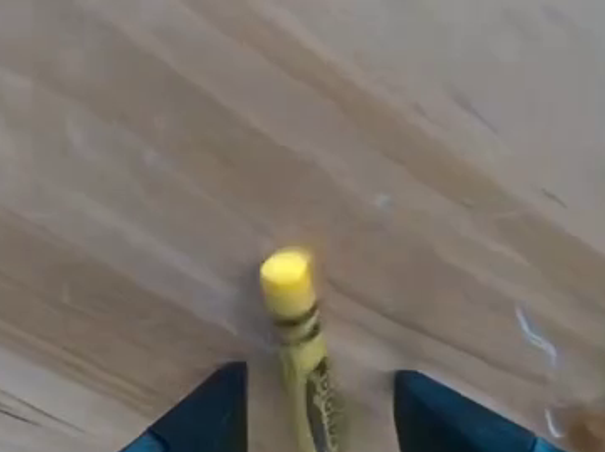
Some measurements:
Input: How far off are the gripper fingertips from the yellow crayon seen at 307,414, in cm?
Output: Looks like 0.8 centimetres.
